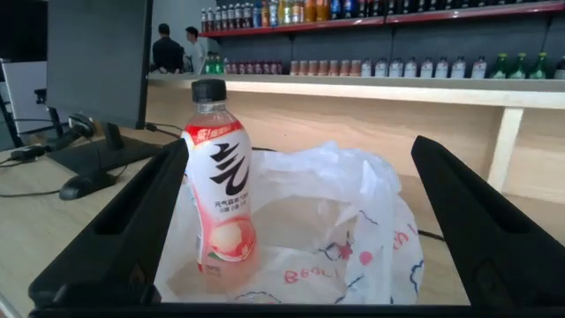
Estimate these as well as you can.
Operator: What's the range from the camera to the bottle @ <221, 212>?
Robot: Looks like 10.8 inches.
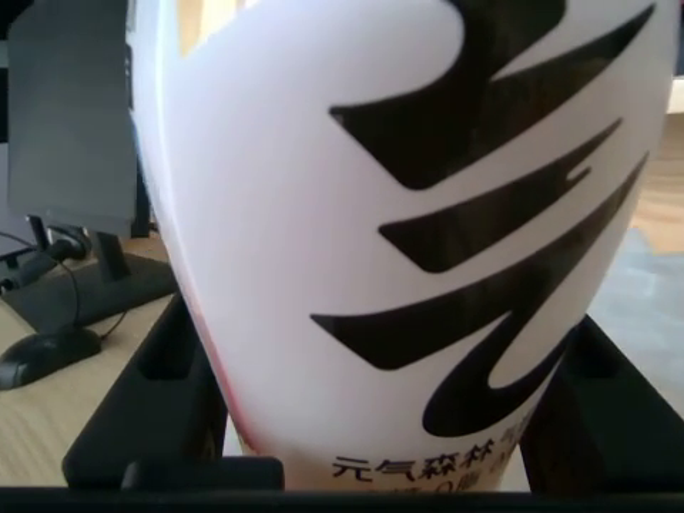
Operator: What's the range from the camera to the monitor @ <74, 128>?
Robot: Looks like 19.0 inches.
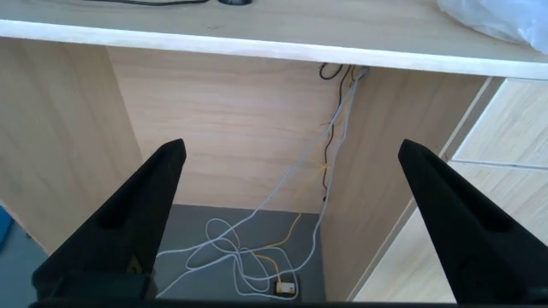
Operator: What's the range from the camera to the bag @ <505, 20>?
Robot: Looks like 13.2 inches.
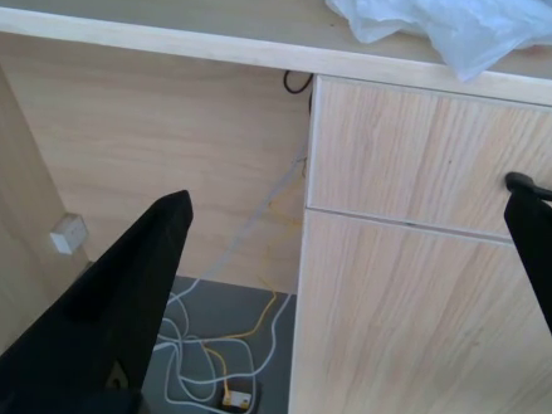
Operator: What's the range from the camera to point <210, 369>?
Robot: Looks like 44.2 inches.
